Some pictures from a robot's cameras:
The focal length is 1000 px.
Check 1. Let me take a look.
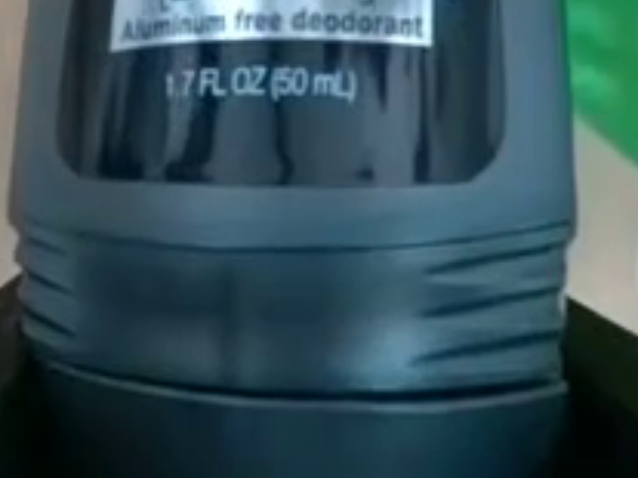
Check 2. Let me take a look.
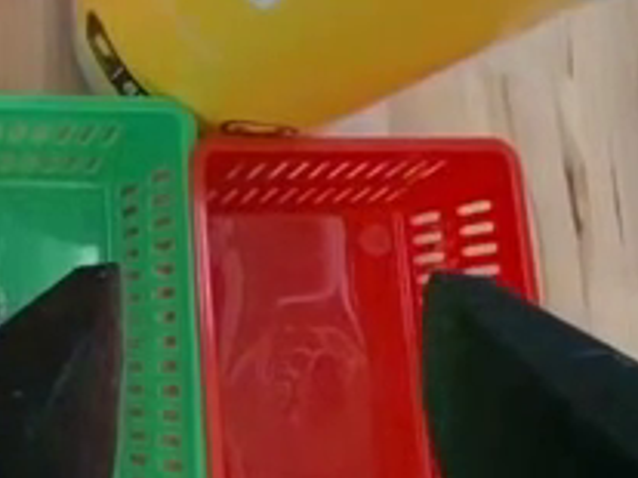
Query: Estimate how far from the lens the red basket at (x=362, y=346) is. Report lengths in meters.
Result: 0.367 m
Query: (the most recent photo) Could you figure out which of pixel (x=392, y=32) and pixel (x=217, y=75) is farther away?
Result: pixel (x=217, y=75)
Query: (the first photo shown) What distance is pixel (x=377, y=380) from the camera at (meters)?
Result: 0.072 m
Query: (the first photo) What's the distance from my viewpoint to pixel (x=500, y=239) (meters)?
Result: 0.073 m
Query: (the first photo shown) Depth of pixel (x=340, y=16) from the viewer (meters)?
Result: 0.070 m
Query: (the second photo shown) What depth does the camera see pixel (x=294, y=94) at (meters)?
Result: 0.265 m
